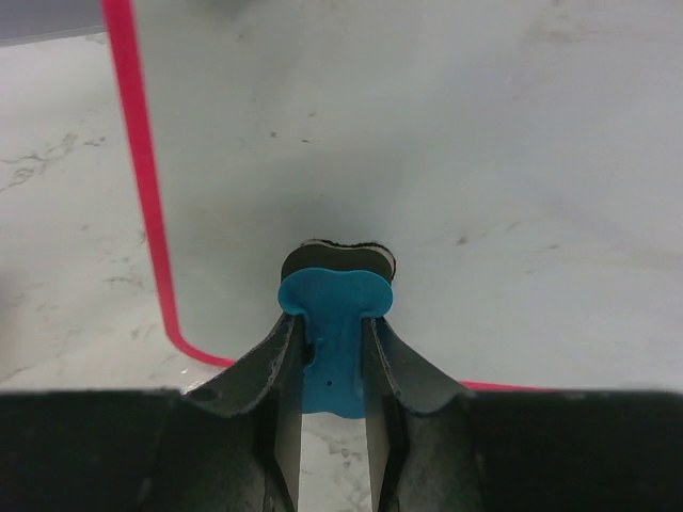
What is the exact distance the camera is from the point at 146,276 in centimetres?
21.9

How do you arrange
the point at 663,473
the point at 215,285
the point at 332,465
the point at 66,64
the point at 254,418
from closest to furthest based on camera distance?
1. the point at 663,473
2. the point at 254,418
3. the point at 215,285
4. the point at 332,465
5. the point at 66,64

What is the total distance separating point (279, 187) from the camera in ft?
0.436

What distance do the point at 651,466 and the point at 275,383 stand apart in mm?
63

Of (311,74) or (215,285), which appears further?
(215,285)

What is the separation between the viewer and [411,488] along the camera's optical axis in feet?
0.200

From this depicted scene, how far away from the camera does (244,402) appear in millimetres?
70

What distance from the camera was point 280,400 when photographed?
8.4 cm

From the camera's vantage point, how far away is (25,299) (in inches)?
7.90

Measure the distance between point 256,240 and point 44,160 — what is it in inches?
6.70

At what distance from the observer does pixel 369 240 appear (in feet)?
0.471

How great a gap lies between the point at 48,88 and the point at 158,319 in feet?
0.550

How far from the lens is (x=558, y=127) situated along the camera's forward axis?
12.6 centimetres

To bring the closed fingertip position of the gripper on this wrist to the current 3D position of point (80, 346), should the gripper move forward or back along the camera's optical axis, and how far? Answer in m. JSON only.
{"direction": "forward", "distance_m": 0.049}

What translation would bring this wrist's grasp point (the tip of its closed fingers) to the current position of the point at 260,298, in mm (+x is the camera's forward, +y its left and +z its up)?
(13, 28, 5)

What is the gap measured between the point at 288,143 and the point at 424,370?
2.96 inches

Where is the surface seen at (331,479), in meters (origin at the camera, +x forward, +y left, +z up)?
(0.197, 0.004, -0.106)

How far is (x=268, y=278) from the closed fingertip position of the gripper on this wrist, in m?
0.028

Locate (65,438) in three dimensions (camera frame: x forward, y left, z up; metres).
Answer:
(0.032, 0.021, -0.014)

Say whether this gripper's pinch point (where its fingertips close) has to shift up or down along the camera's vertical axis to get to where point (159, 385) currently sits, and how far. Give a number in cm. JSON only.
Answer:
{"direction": "down", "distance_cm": 4.1}

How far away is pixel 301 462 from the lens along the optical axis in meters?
0.198

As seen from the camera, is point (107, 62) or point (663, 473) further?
point (107, 62)

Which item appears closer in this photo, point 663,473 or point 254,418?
point 663,473

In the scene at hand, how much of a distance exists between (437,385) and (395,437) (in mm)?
17

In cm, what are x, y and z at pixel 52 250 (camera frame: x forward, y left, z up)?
(21.4, 14.8, 0.4)

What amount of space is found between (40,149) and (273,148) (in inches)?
7.47

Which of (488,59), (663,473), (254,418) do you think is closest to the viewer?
(663,473)
